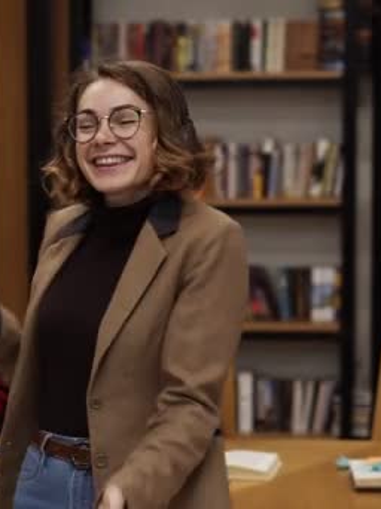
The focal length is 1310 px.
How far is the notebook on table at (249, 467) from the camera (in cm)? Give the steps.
Edge pixels: (225, 462), (281, 464)
Physical size ≈ 11.9 cm
Size in the image = √((281 − 225)² + (464 − 462)²) = 56 px
Distance = focal length × physical size ÷ size in the image = 1310 × 11.9 ÷ 56 = 278.4 cm
